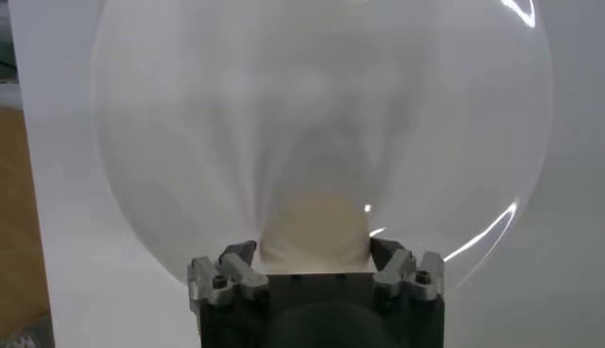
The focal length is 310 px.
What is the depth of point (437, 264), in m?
0.169
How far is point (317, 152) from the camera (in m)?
0.238
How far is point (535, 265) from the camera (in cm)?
25.8
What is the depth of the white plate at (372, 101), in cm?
22.2
